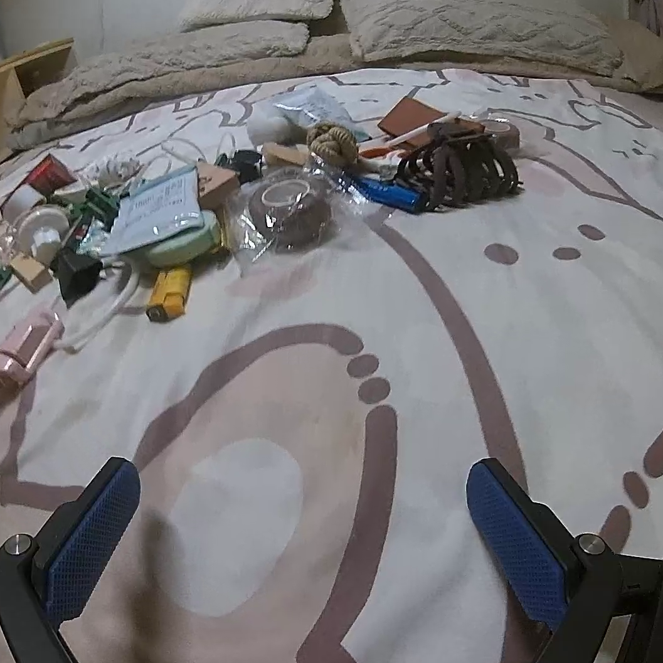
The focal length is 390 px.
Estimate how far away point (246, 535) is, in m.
0.11
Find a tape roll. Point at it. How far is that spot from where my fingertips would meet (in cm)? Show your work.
Where the fingertips would meet: at (308, 457), depth ≈ 12.9 cm
Tape roll: at (289, 211), depth ≈ 20.4 cm
Ahead = object depth − fingertip depth = 20.4 − 12.9 = 7.5 cm
Right of the fingertips ≈ -1.0 cm
Down from the fingertips ≈ -11.3 cm
Total distance = √(ahead² + right² + down²) = √(7.5² + (-1.0)² + (-11.3)²) = 13.6 cm
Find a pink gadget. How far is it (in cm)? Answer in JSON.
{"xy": [10, 367], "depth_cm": 16.5}
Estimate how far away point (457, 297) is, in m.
0.17
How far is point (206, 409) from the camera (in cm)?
14.7
